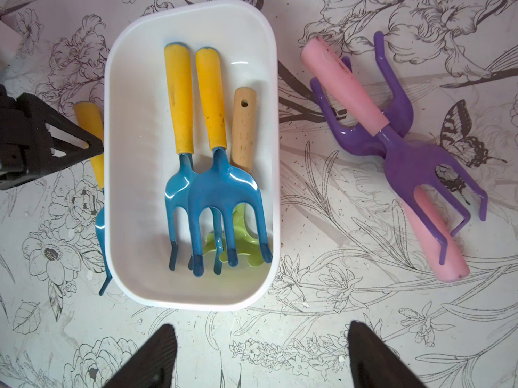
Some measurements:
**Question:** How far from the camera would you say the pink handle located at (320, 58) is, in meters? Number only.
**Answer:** 0.210

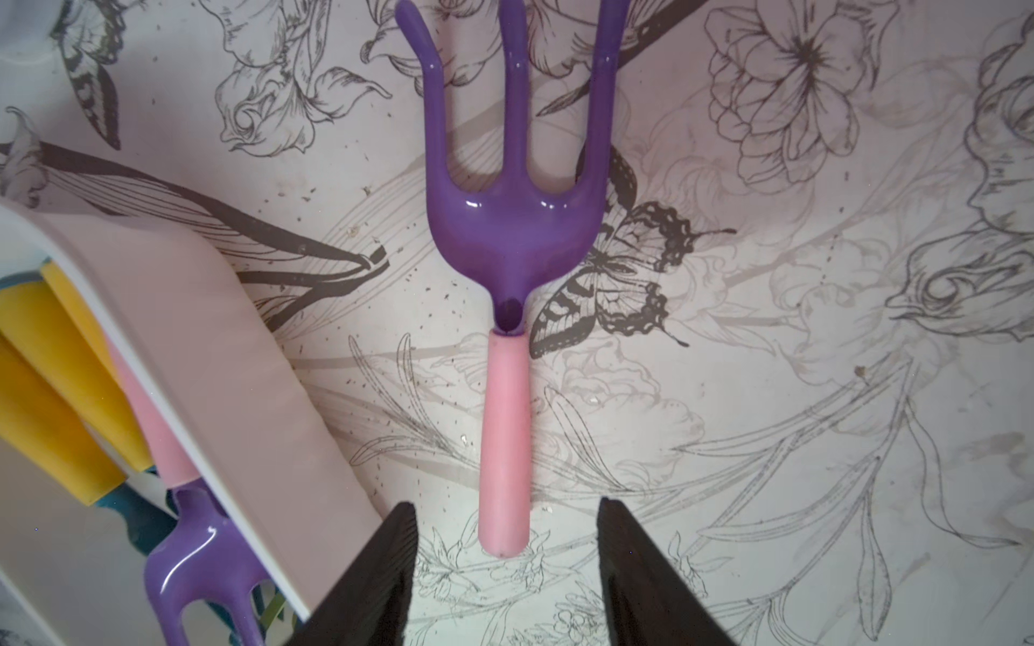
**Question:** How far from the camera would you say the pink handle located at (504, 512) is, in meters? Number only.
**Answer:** 0.163

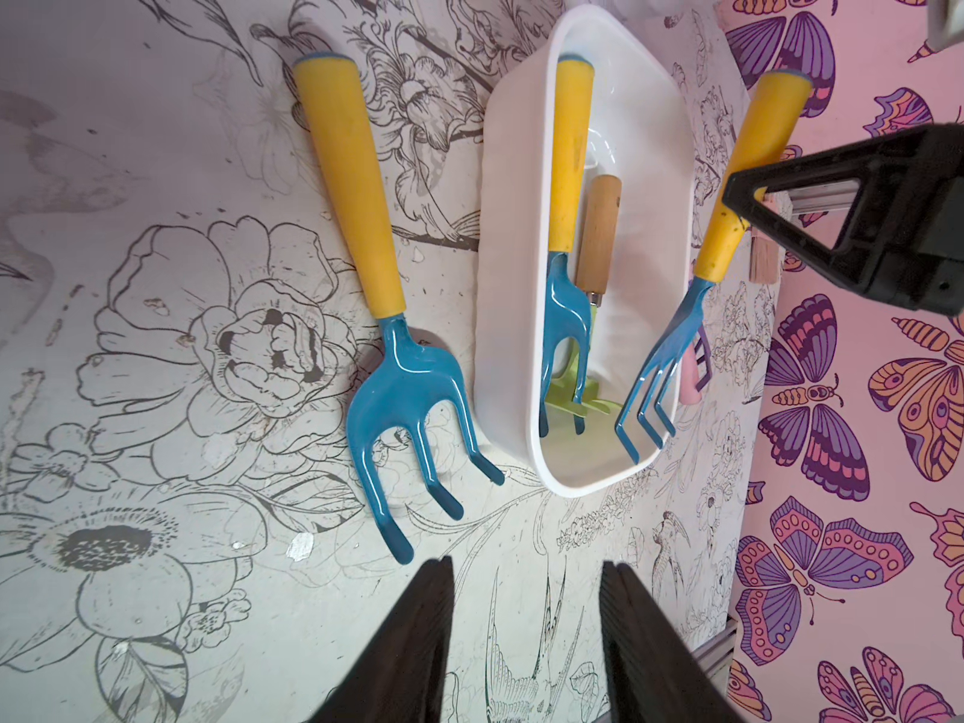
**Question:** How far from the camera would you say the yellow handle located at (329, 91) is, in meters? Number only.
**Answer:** 0.163

